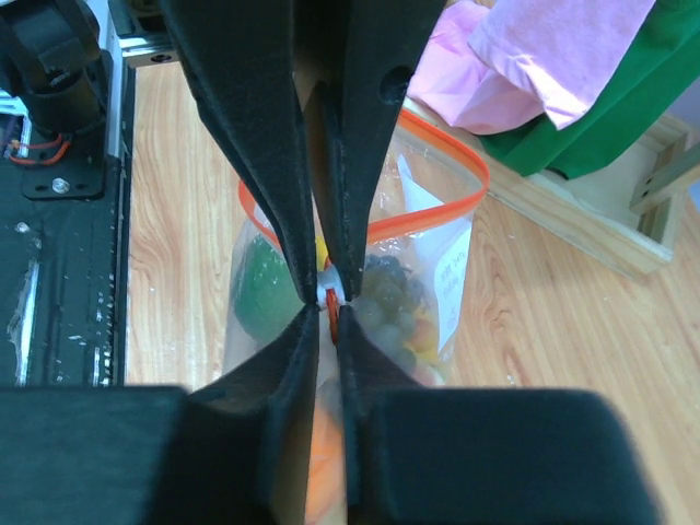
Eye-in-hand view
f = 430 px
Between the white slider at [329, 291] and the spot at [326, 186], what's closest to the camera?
the spot at [326, 186]
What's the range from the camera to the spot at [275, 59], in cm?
7.6 cm
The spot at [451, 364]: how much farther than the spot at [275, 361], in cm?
31.8 cm
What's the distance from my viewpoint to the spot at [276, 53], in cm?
7.5 cm
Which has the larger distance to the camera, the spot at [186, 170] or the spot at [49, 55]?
the spot at [186, 170]
